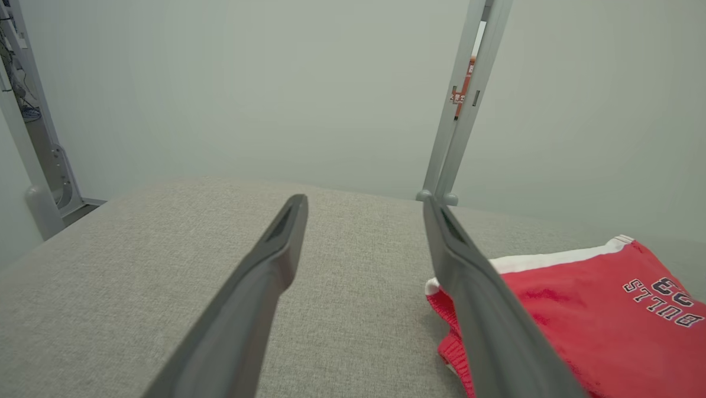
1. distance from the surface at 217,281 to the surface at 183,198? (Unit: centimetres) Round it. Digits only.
17
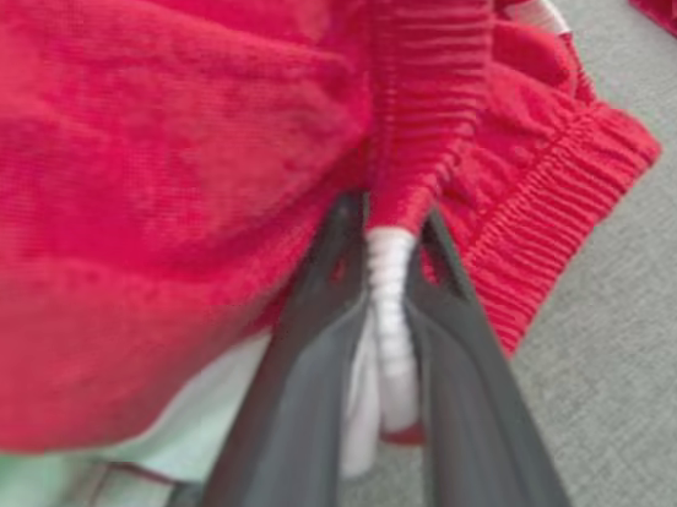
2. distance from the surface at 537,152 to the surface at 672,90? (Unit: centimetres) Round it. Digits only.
12
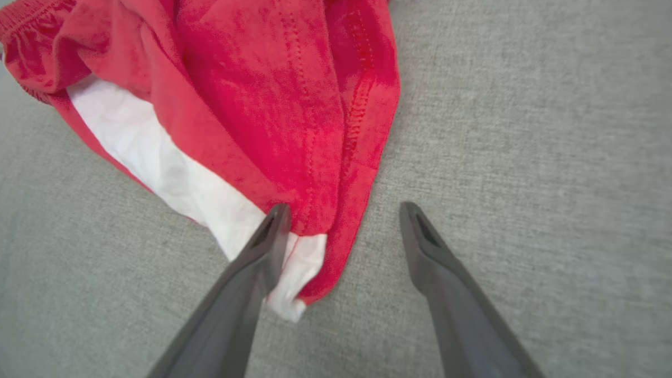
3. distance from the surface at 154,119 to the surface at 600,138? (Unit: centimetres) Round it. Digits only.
19
